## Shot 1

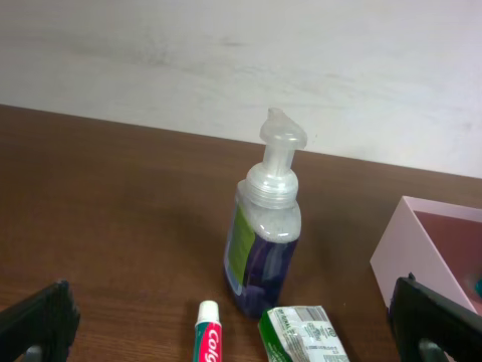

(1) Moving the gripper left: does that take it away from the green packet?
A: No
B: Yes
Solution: B
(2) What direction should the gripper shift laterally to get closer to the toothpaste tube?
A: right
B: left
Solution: B
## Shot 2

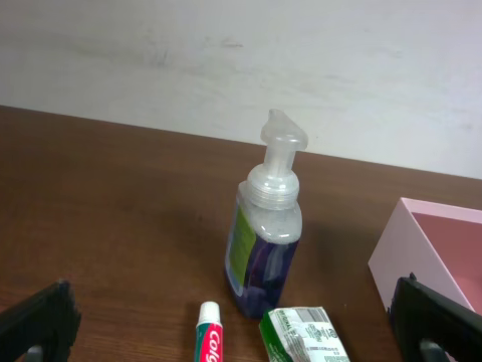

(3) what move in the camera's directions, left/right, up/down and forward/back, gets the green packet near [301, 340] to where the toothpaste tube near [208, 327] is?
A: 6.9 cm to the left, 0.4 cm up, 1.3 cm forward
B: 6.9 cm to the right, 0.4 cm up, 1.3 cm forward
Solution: A
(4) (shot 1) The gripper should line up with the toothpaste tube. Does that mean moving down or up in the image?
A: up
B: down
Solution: B
